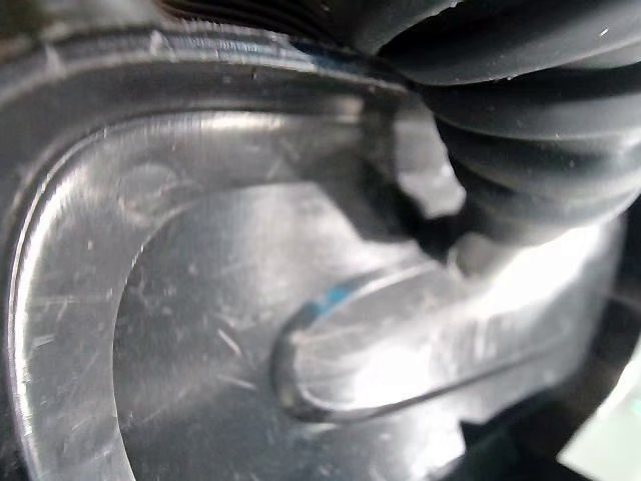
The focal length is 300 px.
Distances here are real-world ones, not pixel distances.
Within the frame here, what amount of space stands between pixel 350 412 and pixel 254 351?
4.4 centimetres

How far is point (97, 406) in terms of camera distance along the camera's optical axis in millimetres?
68

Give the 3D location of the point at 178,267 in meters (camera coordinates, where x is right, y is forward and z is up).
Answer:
(-0.038, 0.074, -0.004)

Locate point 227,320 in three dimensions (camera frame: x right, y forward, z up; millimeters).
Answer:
(-28, 81, -19)

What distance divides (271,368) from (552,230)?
3.20 inches

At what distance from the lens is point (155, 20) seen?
5.2cm

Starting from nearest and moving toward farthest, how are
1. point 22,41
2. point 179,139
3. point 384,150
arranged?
point 22,41
point 179,139
point 384,150

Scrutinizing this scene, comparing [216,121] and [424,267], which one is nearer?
[216,121]

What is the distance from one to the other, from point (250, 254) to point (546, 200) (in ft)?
0.23

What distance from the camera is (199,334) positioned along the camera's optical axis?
3.09 inches

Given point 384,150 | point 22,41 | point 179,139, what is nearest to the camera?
point 22,41

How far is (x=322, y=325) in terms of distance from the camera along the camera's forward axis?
95 mm

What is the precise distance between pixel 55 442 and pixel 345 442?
8.0cm

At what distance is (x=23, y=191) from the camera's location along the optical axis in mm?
54

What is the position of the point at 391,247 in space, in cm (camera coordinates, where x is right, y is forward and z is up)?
(2.0, 10.0, 0.1)

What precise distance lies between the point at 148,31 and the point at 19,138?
0.03 metres

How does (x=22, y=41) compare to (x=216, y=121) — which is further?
(x=216, y=121)

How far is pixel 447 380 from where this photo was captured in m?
0.13

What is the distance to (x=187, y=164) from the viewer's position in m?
0.07

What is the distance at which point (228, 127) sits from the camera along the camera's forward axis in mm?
69

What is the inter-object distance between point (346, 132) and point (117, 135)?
5.3cm

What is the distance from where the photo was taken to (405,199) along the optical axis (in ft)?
0.32

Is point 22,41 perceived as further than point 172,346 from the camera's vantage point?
No
